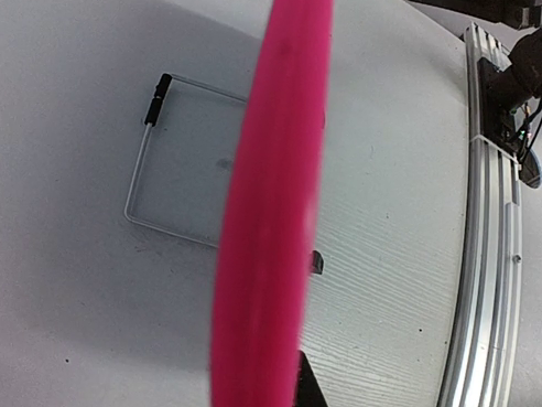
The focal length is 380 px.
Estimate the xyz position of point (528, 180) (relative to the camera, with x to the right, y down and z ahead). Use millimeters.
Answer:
(396, -28, 484)

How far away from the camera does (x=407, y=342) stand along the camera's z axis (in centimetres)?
33.1

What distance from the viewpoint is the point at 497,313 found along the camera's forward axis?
367 mm

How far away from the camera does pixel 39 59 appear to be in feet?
1.037

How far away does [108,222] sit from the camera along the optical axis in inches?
11.31

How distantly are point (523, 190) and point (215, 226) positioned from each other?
17.81 inches

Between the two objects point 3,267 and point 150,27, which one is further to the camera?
point 150,27

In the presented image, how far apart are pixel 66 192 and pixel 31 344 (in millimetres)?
128

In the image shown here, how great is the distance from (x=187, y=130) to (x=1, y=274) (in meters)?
0.210

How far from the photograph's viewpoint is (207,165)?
33.5 centimetres

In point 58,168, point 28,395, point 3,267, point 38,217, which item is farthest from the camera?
point 58,168

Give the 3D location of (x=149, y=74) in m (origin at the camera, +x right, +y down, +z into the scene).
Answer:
(-0.124, -0.129, 0.351)

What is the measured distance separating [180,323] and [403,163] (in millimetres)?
299

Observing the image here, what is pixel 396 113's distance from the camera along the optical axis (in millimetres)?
447

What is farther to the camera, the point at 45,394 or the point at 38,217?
the point at 38,217

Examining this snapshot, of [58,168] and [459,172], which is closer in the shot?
[58,168]

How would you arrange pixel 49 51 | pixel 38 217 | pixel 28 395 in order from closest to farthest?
pixel 28 395, pixel 38 217, pixel 49 51

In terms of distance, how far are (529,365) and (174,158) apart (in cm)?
46.8

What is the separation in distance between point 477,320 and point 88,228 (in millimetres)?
395

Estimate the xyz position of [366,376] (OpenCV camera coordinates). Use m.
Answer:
(0.084, 0.156, 0.305)

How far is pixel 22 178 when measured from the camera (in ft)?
0.897

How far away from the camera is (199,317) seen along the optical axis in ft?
0.930

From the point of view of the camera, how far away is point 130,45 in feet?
1.173
